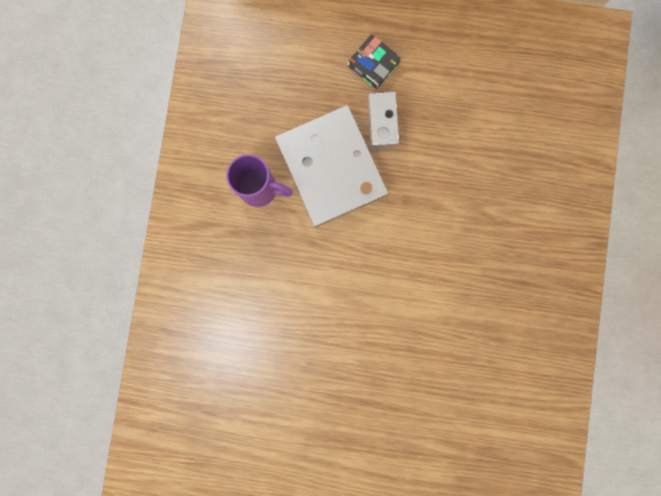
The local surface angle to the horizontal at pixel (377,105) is 0 deg.
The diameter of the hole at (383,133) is 0.022 metres.
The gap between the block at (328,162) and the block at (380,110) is 0.007 metres.
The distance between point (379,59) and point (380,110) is 0.102 metres.
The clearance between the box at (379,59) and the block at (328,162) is 0.062 metres.
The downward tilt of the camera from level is 85 deg.
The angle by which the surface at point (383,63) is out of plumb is 90 deg.
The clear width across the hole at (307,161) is 0.019 metres.
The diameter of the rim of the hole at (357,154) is 0.014 metres.
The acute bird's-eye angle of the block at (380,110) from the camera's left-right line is 87 deg.
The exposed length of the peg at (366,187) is 0.008 metres.
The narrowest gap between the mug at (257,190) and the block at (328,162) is 0.014 metres.
